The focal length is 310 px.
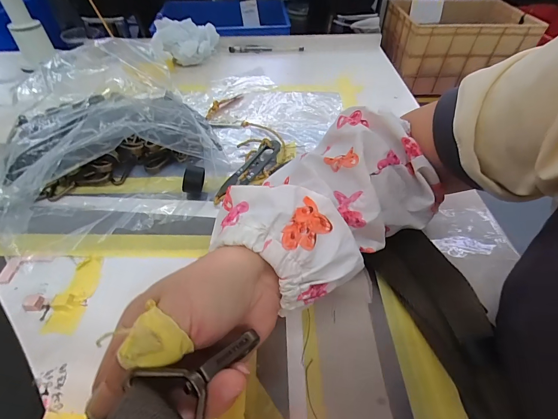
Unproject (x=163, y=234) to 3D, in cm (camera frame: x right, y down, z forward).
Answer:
(-10.7, 2.3, 28.9)

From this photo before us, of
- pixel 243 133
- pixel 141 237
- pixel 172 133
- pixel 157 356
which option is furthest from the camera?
pixel 243 133

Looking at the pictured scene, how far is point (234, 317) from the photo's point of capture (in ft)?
0.508

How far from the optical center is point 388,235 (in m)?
0.260

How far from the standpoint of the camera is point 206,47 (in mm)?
558

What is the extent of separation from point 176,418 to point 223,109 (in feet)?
1.371

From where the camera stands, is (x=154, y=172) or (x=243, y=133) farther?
(x=243, y=133)

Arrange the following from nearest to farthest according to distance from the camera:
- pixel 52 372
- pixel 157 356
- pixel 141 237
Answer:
pixel 157 356, pixel 52 372, pixel 141 237

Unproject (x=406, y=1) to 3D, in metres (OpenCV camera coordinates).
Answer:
(0.946, -1.541, 2.314)

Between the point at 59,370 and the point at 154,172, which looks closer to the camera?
the point at 59,370

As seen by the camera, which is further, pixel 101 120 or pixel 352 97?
pixel 352 97

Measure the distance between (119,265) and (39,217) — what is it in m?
0.108

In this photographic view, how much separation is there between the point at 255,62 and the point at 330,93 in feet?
0.698

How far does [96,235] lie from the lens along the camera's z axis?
288 millimetres

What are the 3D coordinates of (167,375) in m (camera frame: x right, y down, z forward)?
(-0.049, 0.072, 0.137)

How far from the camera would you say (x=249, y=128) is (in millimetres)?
421

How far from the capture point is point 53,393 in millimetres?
203

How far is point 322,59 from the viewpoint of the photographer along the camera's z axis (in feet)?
2.124

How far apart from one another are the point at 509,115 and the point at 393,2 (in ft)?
8.763

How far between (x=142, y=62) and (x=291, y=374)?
0.463 m

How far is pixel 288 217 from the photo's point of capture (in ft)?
0.580

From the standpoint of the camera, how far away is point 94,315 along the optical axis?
239mm

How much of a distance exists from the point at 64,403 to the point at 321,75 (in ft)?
2.160
